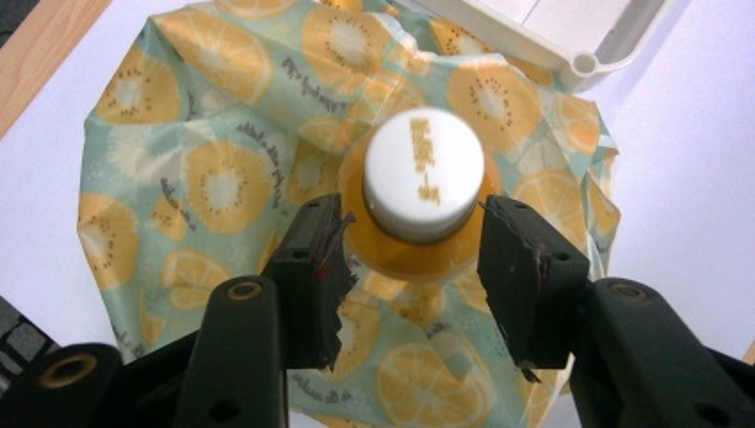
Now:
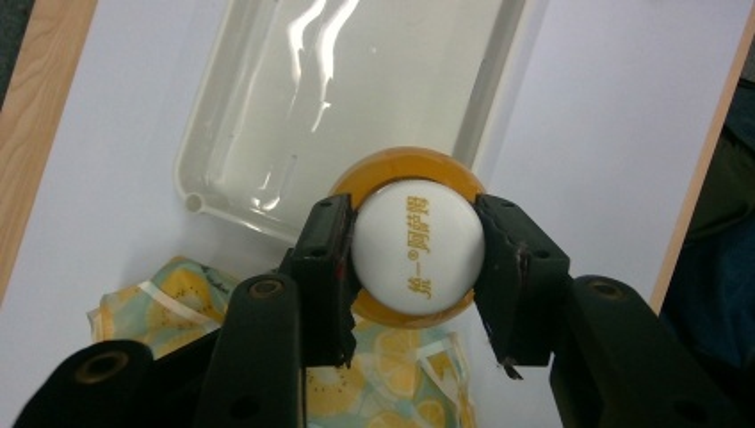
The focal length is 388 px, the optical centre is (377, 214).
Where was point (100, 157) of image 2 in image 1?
out of view
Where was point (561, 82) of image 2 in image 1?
out of view
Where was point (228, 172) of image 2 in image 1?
out of view
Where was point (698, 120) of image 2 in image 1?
out of view
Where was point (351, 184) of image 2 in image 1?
moved
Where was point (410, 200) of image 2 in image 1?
moved
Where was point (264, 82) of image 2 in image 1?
out of view
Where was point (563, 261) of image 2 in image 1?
on the gripper
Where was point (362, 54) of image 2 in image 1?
out of view
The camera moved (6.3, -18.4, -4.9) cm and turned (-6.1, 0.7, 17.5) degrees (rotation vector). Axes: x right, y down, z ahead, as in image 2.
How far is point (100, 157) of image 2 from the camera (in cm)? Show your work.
Same point in image 1: out of view, so can't triangulate
Depth ≈ 32.1 cm
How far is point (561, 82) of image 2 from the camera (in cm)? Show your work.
Same point in image 1: out of view, so can't triangulate
Depth ≈ 29.6 cm
